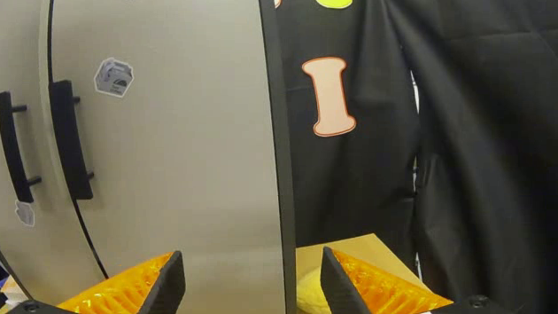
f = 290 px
(1) Which is farther out, the spot at (244, 10) or the spot at (436, 11)?
Solution: the spot at (436, 11)
(2) i need the depth for the spot at (329, 32)
Solution: 39 inches
(3) In the actual world, the spot at (329, 32) is how far from the spot at (264, 113)?
Solution: 34 inches
(4) Depth-wise, how much farther is the spot at (219, 300) than the spot at (77, 238)?
Solution: 2 inches
(5) distance from camera to the spot at (406, 22)?
Solution: 36 inches
(6) Determine the distance from the spot at (219, 300) to the spot at (77, 238).
Solution: 9 inches
